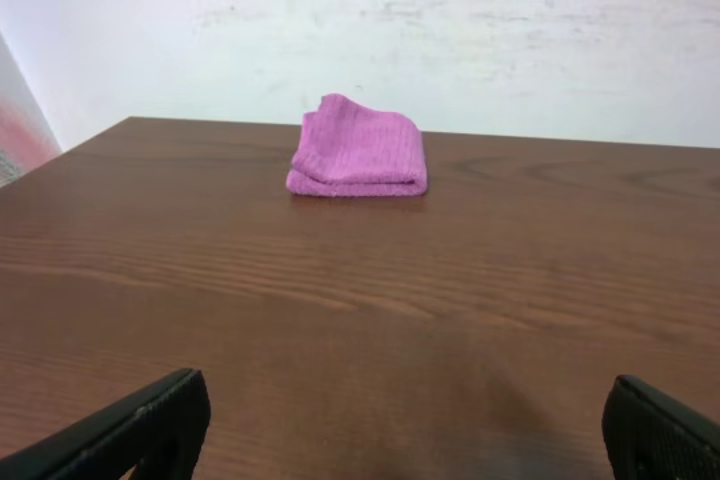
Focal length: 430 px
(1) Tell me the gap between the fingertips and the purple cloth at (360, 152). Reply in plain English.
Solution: From the end effector fingertips to the purple cloth at (360, 152) it is 0.415 m.
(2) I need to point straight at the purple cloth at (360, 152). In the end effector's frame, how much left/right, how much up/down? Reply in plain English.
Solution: To center the purple cloth at (360, 152) on the tool axis, the gripper moves 0.048 m to the left and 0.054 m down.
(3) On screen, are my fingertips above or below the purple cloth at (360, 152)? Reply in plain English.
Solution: In the camera image, the fingertips are below the purple cloth at (360, 152).
